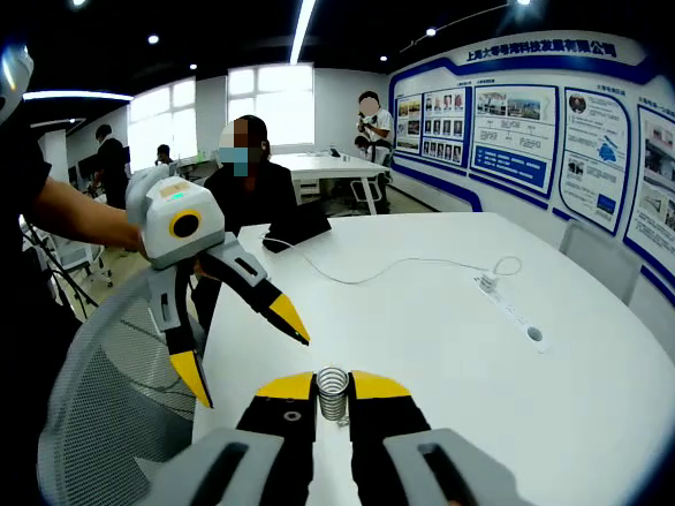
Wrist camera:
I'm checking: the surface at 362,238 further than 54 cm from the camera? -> Yes.
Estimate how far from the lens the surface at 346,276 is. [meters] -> Approximately 0.545 m.
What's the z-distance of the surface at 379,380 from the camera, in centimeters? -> Approximately 9.4 cm.
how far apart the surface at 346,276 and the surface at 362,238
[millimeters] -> Approximately 219 mm.
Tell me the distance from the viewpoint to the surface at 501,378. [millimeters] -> Approximately 276 mm.
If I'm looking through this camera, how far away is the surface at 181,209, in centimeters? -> Approximately 15.4 cm.
